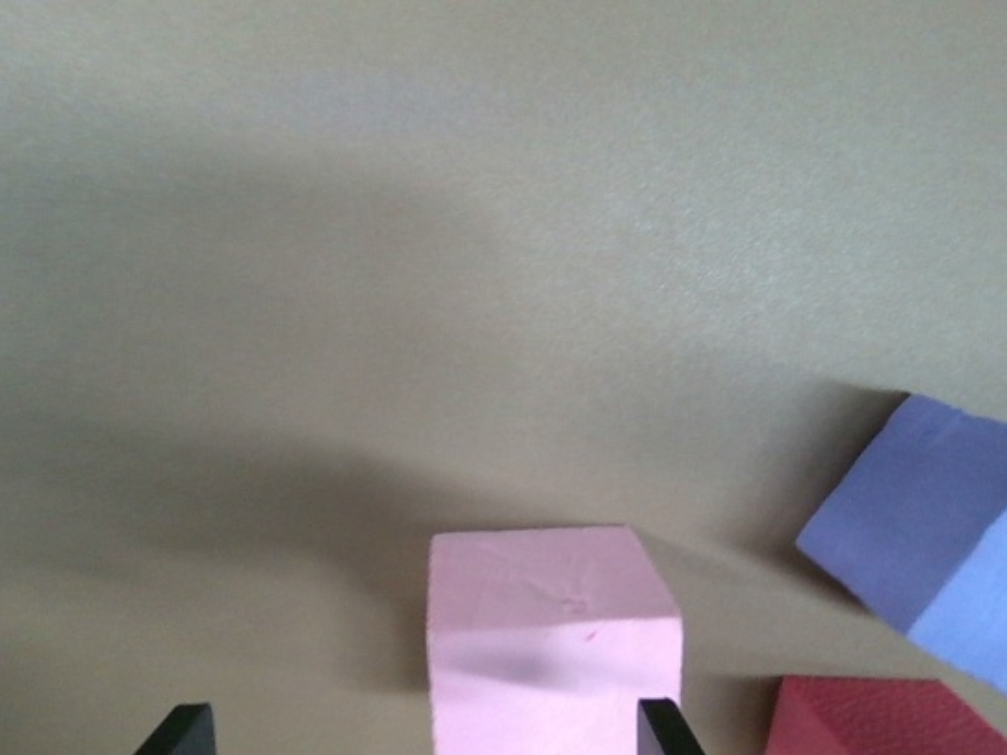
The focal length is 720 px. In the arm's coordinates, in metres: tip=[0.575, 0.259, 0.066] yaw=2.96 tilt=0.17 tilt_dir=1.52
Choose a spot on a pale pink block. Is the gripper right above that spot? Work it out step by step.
Pale pink block: pixel (551, 670)
Going straight down, the gripper lands at: (429, 676)
Gap right in the picture ≈ 0.030 m
Gap up in the picture ≈ 0.001 m
Picture right, in the arm's axes = (cos(yaw), sin(yaw)) = (cos(2.96), sin(2.96)) = (-0.984, 0.181)
Picture up, in the arm's axes = (-sin(yaw), cos(yaw)) = (-0.181, -0.984)
Move = gap right × picture right + gap up × picture up = 0.030 × (-0.984, 0.181) + 0.001 × (-0.181, -0.984) = (-0.030, 0.004) m
New position = tip + move = (0.575, 0.259) + (-0.030, 0.004) = (0.545, 0.263) m
Length of the move = √((-0.030)² + 0.004²) = 0.030 m
Lined up (within 0.02 m)? 0.030 ≥ 0.02, so no
